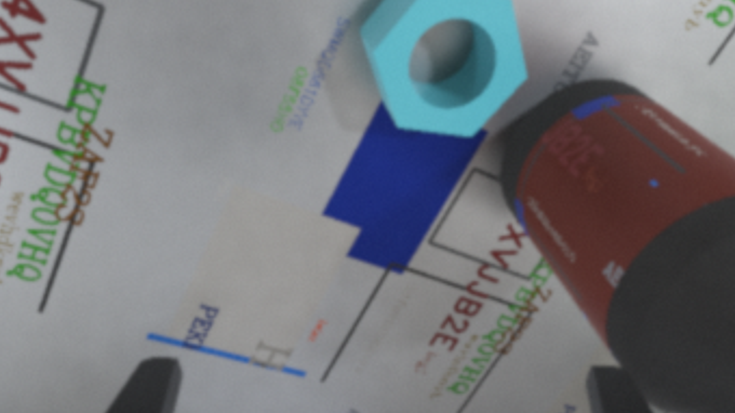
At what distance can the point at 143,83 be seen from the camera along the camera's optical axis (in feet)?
0.668

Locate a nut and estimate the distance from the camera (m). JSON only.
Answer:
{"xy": [476, 76], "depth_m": 0.208}

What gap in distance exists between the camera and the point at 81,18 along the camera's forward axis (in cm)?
19.3

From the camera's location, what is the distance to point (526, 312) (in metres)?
0.271

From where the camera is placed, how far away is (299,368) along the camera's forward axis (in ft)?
0.863

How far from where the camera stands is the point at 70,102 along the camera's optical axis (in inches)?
7.98

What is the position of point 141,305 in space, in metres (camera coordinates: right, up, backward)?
(-0.074, -0.033, -0.237)

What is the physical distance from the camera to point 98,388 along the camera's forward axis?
250mm

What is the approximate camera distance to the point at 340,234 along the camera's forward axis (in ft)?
0.782

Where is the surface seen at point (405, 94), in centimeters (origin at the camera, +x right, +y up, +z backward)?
(1.0, 3.0, -19.7)

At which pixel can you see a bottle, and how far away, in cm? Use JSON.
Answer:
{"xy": [714, 288], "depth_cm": 14.7}

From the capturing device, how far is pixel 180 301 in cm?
23.9
